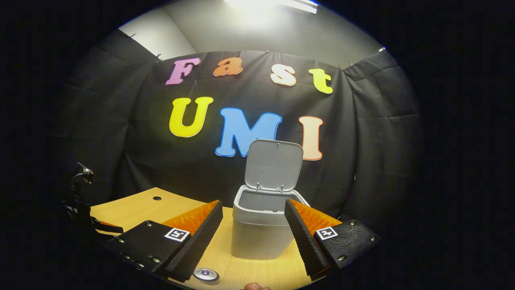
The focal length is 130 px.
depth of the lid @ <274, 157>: 43.7 cm.
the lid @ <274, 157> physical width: 19.9 cm.
